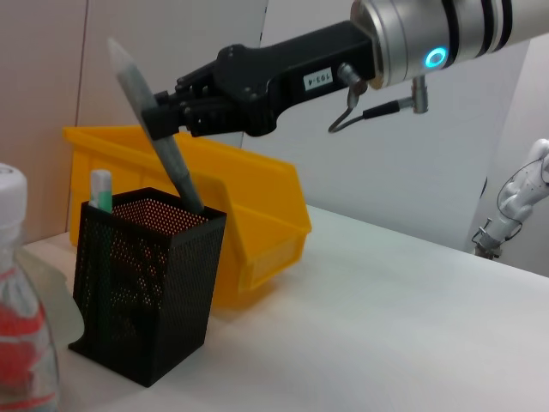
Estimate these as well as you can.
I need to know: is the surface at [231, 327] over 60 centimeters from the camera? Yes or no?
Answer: no
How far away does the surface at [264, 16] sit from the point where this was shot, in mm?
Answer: 859 millimeters
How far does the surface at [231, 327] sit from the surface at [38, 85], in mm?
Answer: 279 millimeters
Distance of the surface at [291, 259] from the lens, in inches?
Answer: 20.9 inches
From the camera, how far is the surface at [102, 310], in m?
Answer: 0.352 meters
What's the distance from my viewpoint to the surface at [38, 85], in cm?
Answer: 47.9 centimeters
